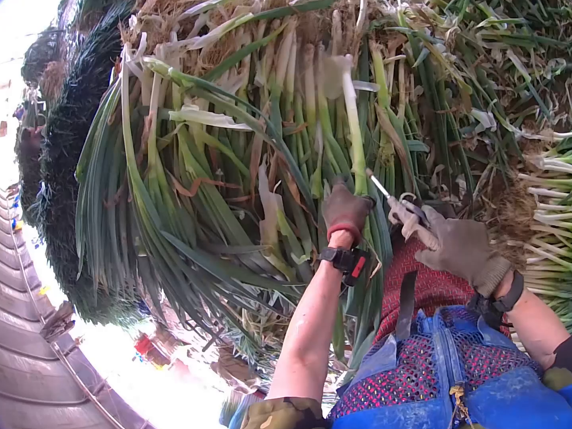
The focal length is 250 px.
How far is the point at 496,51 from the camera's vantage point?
58.3cm

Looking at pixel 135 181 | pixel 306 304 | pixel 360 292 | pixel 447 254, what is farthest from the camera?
pixel 135 181

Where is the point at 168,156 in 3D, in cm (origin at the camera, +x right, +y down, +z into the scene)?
(-31.8, -15.2, 59.1)

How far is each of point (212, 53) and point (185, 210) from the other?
38.5 centimetres

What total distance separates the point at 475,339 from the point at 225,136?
61.8 centimetres

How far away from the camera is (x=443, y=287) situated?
437 millimetres

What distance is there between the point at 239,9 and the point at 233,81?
0.597 ft

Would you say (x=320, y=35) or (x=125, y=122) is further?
(x=320, y=35)

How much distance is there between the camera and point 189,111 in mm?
459

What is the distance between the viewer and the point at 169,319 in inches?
90.15

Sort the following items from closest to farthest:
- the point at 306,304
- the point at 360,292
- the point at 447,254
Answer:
1. the point at 447,254
2. the point at 306,304
3. the point at 360,292

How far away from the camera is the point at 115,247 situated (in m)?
0.631

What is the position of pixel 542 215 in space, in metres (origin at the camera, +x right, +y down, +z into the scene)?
(1.126, 0.004, 0.639)

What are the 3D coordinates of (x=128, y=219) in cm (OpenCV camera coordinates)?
(-49.0, 1.6, 64.5)

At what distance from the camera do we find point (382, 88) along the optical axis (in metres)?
0.513

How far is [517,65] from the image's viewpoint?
54.1cm

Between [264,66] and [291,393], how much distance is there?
25.18 inches

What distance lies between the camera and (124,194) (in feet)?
1.940

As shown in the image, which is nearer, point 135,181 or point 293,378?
point 293,378

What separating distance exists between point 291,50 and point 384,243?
521 mm

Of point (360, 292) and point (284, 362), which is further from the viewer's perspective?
point (360, 292)

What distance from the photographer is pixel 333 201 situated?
0.448m

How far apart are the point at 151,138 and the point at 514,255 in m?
1.434
